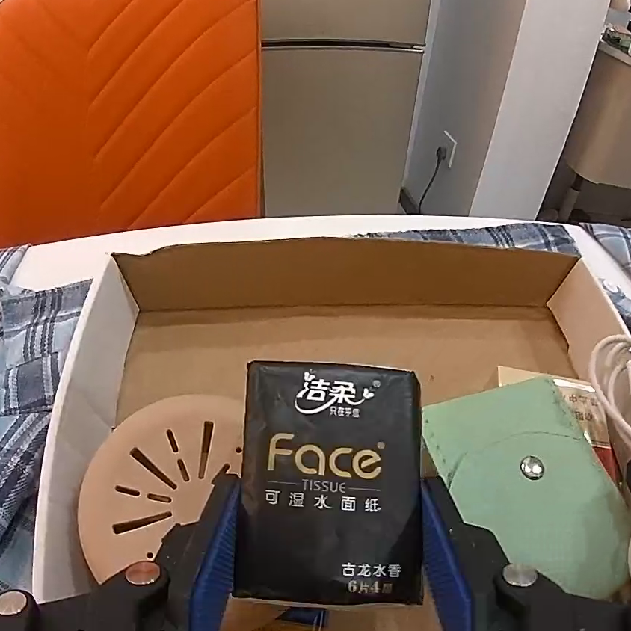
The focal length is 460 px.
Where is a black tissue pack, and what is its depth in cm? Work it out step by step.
Pixel: (329, 528)
Edges: (241, 480), (420, 488)
Size in pixels = sqrt((420 - 241)^2 + (488 - 480)^2) = 179 px
Real size ≈ 4.3 cm
Depth = focal length * real size / size in pixels = 460 * 4.3 / 179 = 11.1 cm
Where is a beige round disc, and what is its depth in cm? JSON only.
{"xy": [150, 475], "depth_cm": 13.5}
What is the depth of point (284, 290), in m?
0.217
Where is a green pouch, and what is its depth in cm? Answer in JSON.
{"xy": [520, 471], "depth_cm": 15.3}
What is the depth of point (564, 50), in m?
0.776
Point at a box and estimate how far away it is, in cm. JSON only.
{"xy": [179, 319], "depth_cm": 21.5}
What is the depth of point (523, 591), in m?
0.068
